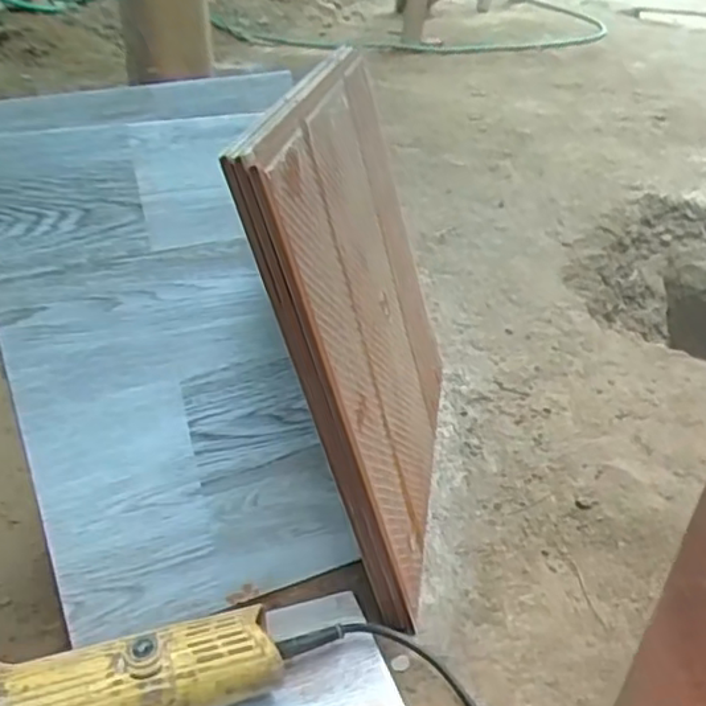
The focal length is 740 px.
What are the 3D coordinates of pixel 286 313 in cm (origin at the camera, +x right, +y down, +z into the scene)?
(-4.2, -2.5, 47.1)

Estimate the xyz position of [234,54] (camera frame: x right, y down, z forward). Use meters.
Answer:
(-0.431, -1.085, 2.711)

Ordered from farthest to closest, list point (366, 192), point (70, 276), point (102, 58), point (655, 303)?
point (102, 58) → point (655, 303) → point (366, 192) → point (70, 276)

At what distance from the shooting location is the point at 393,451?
62.6 centimetres

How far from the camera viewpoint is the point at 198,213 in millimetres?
598

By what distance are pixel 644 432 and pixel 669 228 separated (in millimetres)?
842

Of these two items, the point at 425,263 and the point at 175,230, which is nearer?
the point at 175,230

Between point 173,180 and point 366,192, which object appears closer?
point 173,180

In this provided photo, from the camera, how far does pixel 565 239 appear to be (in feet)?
4.477

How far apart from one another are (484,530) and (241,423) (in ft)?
0.872

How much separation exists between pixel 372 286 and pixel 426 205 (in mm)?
829

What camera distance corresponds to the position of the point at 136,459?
0.584 meters

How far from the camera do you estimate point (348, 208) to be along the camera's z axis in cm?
60.0

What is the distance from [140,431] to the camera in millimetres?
585

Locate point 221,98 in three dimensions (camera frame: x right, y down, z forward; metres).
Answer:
(-0.108, -0.208, 0.610)

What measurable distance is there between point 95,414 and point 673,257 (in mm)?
1306

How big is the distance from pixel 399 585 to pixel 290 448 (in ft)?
0.478

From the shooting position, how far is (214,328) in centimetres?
60.7

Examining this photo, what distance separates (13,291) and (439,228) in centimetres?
94.2

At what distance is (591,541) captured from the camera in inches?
27.99

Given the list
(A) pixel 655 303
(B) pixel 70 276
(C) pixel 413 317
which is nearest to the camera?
(B) pixel 70 276

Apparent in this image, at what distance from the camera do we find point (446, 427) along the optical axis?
0.858 meters
